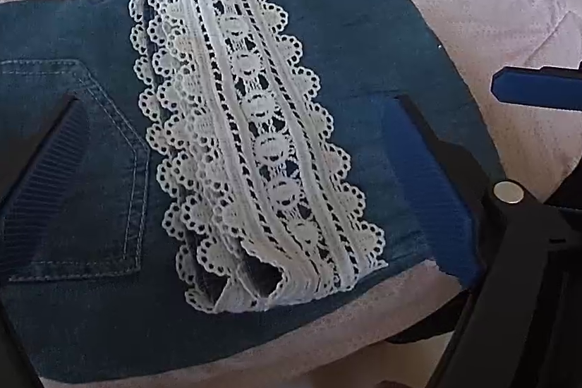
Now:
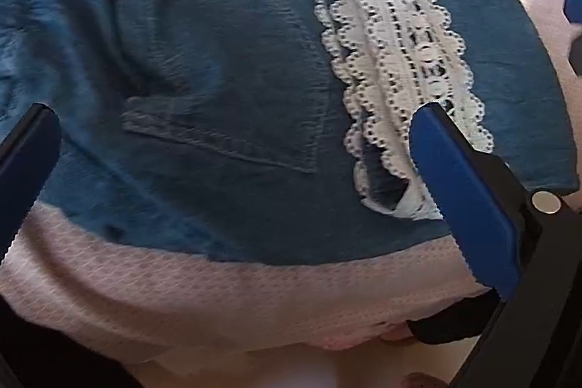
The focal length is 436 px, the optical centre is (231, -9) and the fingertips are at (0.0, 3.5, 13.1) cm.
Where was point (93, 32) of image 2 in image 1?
out of view
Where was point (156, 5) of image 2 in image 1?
out of view
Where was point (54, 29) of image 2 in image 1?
out of view
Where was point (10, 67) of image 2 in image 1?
out of view
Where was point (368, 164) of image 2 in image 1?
[193, 254]
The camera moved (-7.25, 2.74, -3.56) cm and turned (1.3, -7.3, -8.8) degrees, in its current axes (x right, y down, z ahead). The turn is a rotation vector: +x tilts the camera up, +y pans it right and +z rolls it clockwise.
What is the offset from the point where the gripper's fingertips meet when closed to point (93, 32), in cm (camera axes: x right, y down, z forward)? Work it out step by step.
Same point in image 1: out of view, so can't triangulate
Depth by eye ≈ 15.1 cm
Right of the camera ≈ -5.0 cm
Down from the camera ≈ 1.5 cm
From the fingertips = (right, down, depth) - fingertips = (-5.0, 1.5, 15.1) - (0.0, 3.5, 13.1) = (-5.0, -2.0, 2.0) cm
If I closed now, would that point be between the fingertips? no
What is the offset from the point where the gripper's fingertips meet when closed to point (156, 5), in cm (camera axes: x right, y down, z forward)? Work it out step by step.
Same point in image 1: out of view, so can't triangulate
Depth by eye ≈ 17.8 cm
Right of the camera = (x - centre x) · depth / focal length = (156 - 231) · 17.8 / 436 = -3.1 cm
Down from the camera = (y - centre y) · depth / focal length = (5 - (-9)) · 17.8 / 436 = 0.6 cm
From the fingertips = (right, down, depth) - fingertips = (-3.1, 0.6, 17.8) - (0.0, 3.5, 13.1) = (-3.1, -2.9, 4.7) cm
If I closed now, would that point be between the fingertips? no
